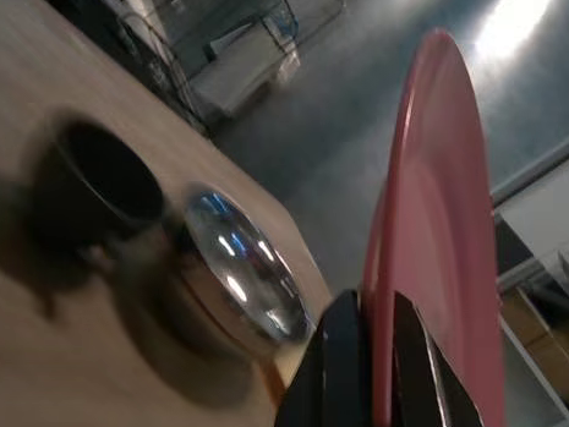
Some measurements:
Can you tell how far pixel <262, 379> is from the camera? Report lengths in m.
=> ~0.434 metres
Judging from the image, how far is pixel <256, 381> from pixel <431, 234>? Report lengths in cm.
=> ~28.7 centimetres
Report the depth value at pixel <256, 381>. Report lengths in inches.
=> ~16.6 inches
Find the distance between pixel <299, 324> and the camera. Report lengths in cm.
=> ~43.1 centimetres
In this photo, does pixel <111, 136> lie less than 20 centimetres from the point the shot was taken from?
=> no
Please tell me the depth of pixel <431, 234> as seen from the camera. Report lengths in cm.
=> ~18.3 centimetres
